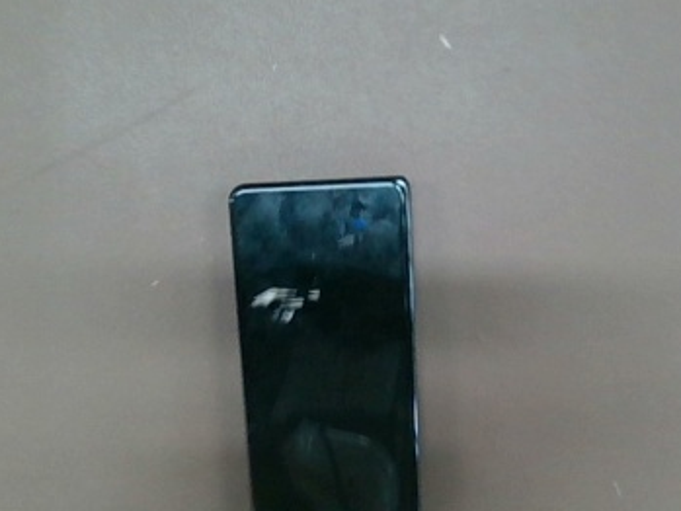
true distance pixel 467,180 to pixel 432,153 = 18 mm
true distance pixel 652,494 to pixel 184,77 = 261 mm
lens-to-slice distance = not in this picture
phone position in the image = 324,365
